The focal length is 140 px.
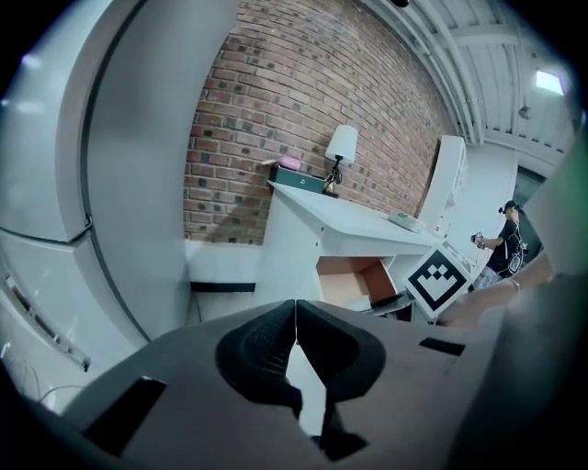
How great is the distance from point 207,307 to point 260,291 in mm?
363

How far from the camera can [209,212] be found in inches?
26.33

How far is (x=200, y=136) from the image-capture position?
0.498 m

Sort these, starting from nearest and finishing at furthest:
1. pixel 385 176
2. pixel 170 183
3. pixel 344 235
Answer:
pixel 344 235 → pixel 170 183 → pixel 385 176

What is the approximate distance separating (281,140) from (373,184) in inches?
31.18

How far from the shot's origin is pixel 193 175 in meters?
0.564

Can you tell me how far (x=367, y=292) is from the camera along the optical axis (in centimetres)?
47.8

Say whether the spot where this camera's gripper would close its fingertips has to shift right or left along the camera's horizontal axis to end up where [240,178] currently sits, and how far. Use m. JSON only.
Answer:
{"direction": "left", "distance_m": 0.286}

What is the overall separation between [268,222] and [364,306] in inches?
23.03

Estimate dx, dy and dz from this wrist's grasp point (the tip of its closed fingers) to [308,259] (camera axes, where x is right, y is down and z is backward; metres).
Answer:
(0.022, 0.004, -0.195)

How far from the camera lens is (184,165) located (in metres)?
0.467

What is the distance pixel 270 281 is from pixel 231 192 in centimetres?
48.7

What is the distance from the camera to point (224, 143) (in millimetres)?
557

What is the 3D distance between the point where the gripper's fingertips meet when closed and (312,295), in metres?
0.213

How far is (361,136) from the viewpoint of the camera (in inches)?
30.67

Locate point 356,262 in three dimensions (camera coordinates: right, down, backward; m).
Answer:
(0.222, 0.104, -0.474)

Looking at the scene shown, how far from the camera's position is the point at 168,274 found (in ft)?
1.380

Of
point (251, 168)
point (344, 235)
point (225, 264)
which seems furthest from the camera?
point (225, 264)

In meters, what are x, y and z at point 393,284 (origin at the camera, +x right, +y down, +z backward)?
(0.339, 0.174, -0.403)

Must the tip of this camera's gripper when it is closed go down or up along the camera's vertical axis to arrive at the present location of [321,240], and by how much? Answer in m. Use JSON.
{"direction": "up", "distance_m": 0.040}

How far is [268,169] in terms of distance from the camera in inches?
27.17

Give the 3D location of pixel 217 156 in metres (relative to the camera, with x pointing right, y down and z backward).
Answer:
(-0.372, -0.371, -0.570)

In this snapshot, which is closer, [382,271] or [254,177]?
[382,271]

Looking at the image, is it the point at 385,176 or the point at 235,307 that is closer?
the point at 235,307

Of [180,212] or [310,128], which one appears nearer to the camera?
[180,212]

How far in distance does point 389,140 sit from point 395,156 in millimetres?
164

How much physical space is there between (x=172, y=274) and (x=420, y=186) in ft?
7.537
